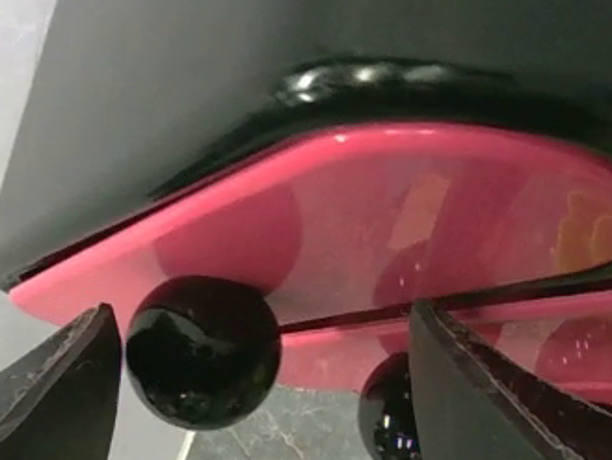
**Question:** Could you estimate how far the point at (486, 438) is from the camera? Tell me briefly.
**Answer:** 0.10 meters.

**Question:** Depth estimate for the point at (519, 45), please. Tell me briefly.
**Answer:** That's 0.08 meters.

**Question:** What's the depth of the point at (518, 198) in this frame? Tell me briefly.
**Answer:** It's 0.10 meters away.

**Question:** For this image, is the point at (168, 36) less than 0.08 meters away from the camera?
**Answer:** No

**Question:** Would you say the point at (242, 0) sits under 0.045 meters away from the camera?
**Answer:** No

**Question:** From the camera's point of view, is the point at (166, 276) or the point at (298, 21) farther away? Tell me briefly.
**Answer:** The point at (166, 276), I'd say.

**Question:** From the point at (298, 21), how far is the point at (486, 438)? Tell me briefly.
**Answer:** I'd say 0.05 meters.

